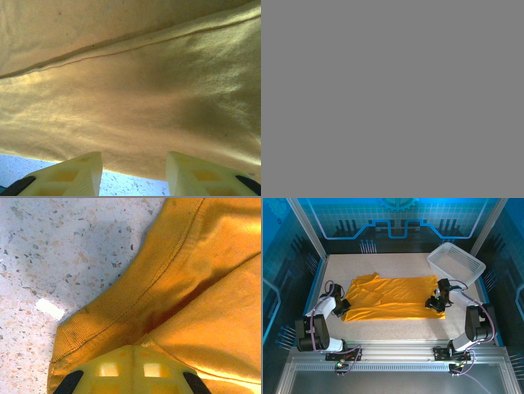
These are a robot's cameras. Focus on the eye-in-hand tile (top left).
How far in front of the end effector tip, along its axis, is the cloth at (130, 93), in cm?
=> 4.1
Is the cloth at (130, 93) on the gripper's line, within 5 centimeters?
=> Yes.
